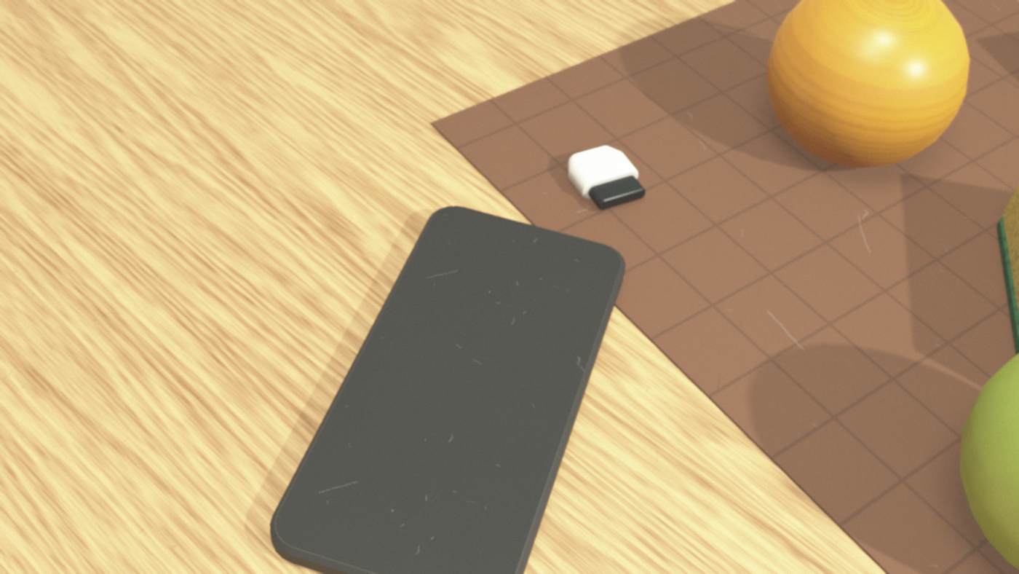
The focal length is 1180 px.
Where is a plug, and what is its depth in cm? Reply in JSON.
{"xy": [605, 177], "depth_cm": 46.5}
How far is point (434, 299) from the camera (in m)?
0.416
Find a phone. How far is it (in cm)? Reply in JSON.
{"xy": [455, 405], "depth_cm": 38.5}
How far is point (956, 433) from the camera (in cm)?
40.2
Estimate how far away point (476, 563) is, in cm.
34.6
